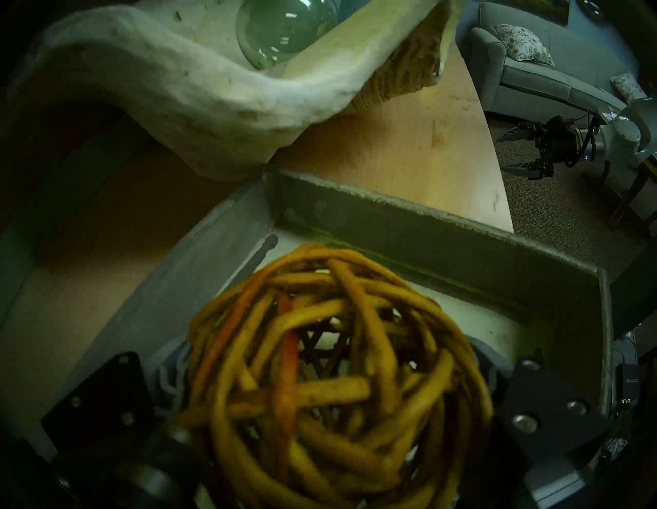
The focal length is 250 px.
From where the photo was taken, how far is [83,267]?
187 mm

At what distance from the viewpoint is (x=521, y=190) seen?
1.31 meters

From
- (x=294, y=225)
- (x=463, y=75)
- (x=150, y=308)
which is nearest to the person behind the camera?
(x=150, y=308)

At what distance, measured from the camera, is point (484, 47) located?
1492 millimetres

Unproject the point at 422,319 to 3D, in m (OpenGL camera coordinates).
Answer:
(0.032, -0.021, -0.081)

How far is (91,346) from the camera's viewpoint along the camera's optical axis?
9.3 cm

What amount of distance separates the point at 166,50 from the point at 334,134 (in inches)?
8.88

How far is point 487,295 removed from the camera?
141 millimetres

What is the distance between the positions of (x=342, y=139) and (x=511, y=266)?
0.693 feet

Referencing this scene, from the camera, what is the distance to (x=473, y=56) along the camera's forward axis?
70.20 inches

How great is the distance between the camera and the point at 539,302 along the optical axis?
0.12m

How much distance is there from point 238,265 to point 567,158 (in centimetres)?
63.8

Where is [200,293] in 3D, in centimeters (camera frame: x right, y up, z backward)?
(-7.5, -2.2, -14.1)

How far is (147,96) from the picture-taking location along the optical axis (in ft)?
0.26

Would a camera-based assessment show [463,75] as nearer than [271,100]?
No

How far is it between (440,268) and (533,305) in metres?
0.06

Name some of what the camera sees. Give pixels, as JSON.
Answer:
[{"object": "ball", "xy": [330, 383]}]

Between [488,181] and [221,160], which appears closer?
[221,160]
